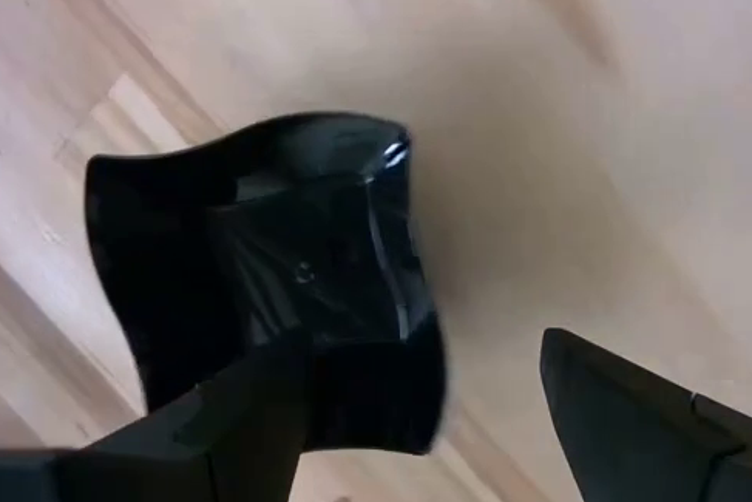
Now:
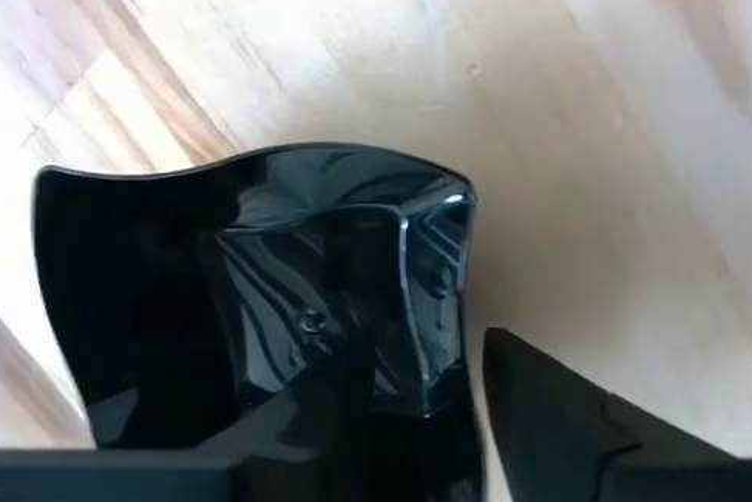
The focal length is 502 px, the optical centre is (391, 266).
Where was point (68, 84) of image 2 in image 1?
[93, 101]
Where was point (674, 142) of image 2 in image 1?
[562, 94]
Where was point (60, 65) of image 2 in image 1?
[86, 89]
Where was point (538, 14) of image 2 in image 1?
[450, 11]
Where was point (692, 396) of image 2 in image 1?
[608, 292]
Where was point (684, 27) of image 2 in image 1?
[556, 9]
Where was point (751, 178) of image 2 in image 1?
[622, 115]
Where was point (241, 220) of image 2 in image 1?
[240, 193]
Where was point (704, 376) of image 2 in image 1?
[615, 274]
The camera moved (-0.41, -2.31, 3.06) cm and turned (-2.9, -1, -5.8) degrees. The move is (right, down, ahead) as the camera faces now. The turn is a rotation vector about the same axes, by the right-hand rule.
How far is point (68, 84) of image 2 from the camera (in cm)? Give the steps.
In image 1: (93, 101)
Lens distortion: small
Corrected for the turn = (93, 101) rotated by (2.9, 1, 5.8) degrees = (119, 45)
Parallax in x = 119 − 68 = 51 px
Pixels from centre = 119 − 391 = -272 px
Depth = (focal length × move right − pixels from centre × move ahead) / parallax = (502 × (-0.41) − (-272) × 3.06) / 51 = (-205.82 − (-832.32)) / 51 = 626.5 / 51 = 12.3 cm
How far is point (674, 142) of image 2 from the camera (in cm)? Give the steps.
In image 1: (562, 94)
Lens distortion: small
Corrected for the turn = (562, 94) rotated by (2.9, 1, 5.8) degrees = (593, 83)
Parallax in x = 593 − 674 = -81 px
Pixels from centre = 593 − 391 = 202 px
Depth = (focal length × move right − pixels from centre × move ahead) / parallax = (502 × (-0.41) − 202 × 3.06) / (-81) = (-205.82 − 618.12) / (-81) = -823.94 / (-81) = 10.2 cm
